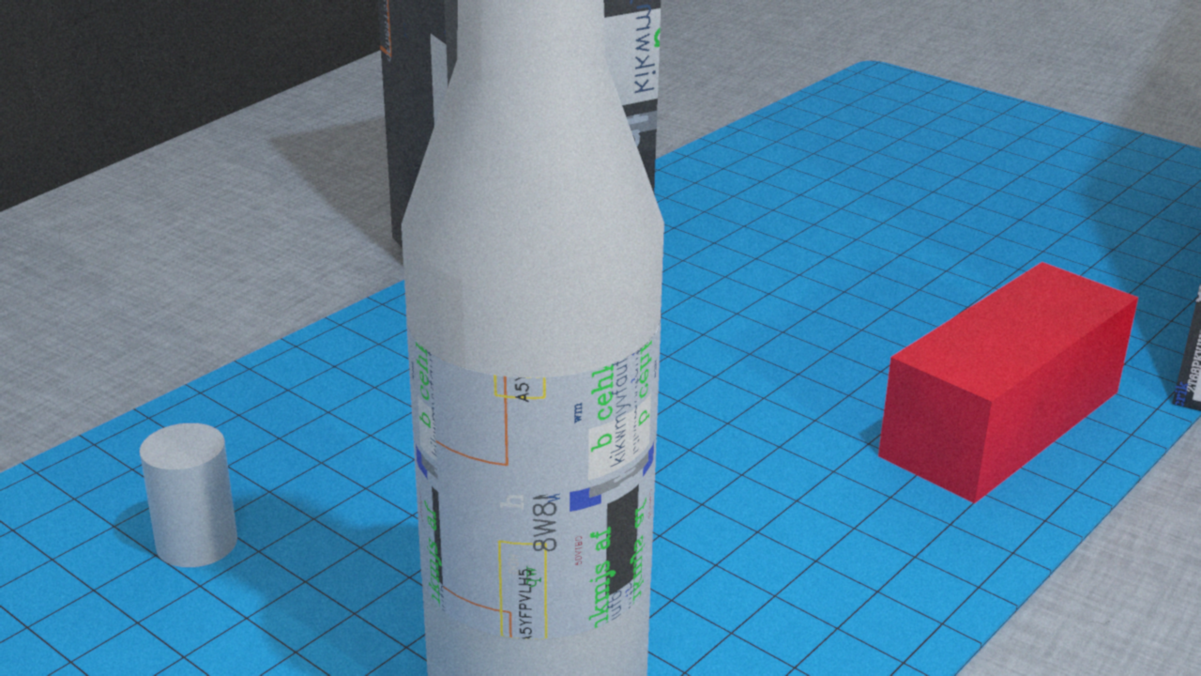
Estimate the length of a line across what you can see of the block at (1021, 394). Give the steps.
Physical size ≈ 5.4 cm
Edges: (958, 313), (1056, 438)
Size in pixels = √((1056 − 958)² + (438 − 313)²) = 159 px
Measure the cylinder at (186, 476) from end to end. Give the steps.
Physical size ≈ 4.3 cm
Edges: (178, 424), (202, 566)
Size in pixels = √((202 − 178)² + (566 − 424)²) = 144 px
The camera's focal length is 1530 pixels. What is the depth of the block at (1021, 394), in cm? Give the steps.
Depth = focal length × physical size / size in pixels = 1530 × 5.4 / 159 = 52.0 cm
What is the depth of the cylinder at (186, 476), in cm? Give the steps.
Depth = focal length × physical size / size in pixels = 1530 × 4.3 / 144 = 45.7 cm
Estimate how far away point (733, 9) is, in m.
0.928
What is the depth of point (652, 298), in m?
0.345
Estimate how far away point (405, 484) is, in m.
0.495
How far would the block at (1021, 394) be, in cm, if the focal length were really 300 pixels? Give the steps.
Depth = focal length × physical size / size in pixels = 300 × 5.4 / 159 = 10.2 cm
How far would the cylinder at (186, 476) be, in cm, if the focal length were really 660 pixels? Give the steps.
Depth = focal length × physical size / size in pixels = 660 × 4.3 / 144 = 19.7 cm
